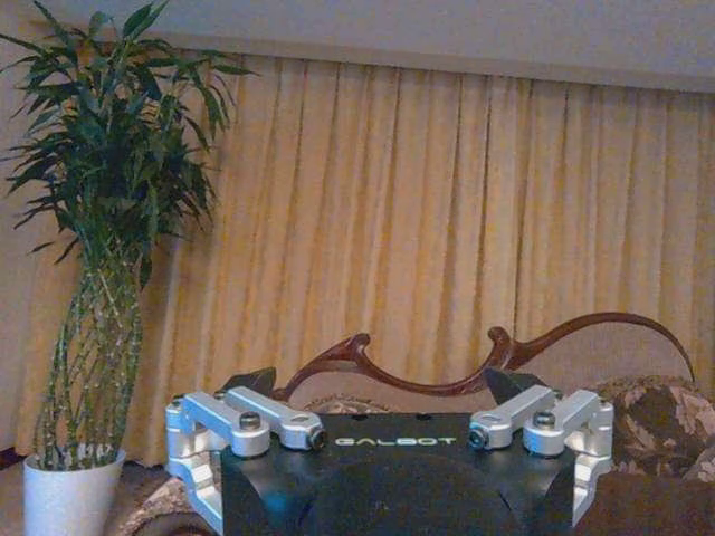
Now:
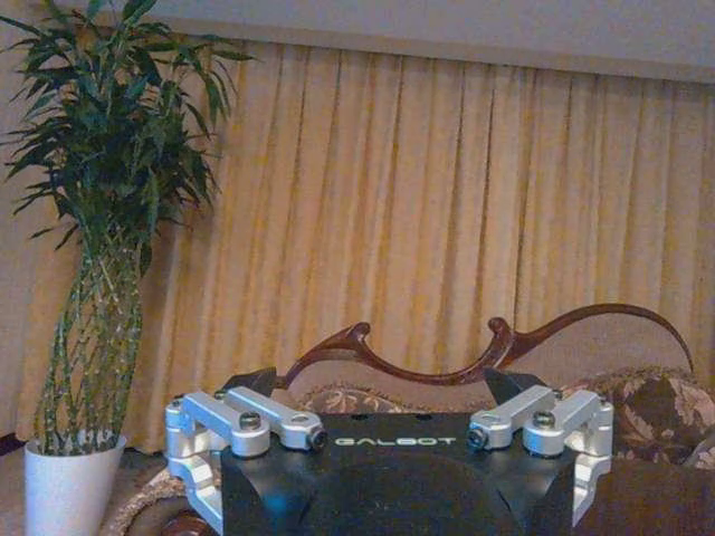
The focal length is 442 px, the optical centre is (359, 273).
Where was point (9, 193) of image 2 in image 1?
[10, 208]
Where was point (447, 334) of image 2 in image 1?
[447, 344]
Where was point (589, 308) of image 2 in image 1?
[589, 317]
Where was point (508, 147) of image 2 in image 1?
[506, 157]
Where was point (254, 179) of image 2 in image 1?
[253, 191]
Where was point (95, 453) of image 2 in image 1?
[95, 468]
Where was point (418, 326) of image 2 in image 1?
[418, 336]
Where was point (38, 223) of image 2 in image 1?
[39, 238]
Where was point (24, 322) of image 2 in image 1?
[24, 335]
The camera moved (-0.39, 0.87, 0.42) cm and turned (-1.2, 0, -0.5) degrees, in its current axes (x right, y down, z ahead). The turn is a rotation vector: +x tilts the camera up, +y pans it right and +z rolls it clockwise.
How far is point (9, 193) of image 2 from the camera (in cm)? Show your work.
Match in image 1: (10, 208)
Lens distortion: small
Without the rotation = (10, 208) rotated by (1.2, 0, 0.5) degrees = (9, 195)
Shift in y = 195 - 193 = 2 px, too small to triangulate
Depth ≈ 214.2 cm
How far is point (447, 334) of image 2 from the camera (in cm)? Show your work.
Match in image 1: (447, 344)
Lens distortion: small
Without the rotation = (447, 344) rotated by (1.2, 0, 0.5) degrees = (446, 335)
Shift in x = 446 - 447 = -1 px, too small to triangulate
Depth ≈ 230.5 cm
